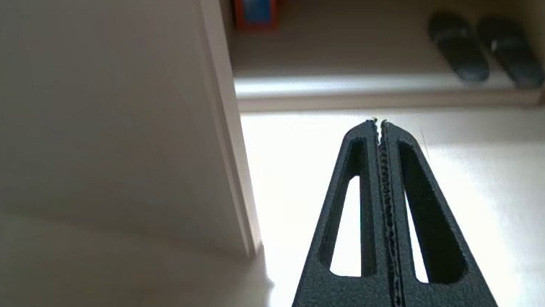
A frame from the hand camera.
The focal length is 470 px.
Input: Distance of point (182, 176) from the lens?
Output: 81.0 cm
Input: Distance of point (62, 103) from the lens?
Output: 75.5 cm
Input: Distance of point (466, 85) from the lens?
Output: 111.1 cm
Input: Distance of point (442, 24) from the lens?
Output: 122.2 cm
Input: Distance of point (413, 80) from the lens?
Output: 113.7 cm
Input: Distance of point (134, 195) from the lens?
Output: 89.8 cm
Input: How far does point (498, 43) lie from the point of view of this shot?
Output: 115.3 cm
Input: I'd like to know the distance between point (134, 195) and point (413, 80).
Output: 69.9 cm
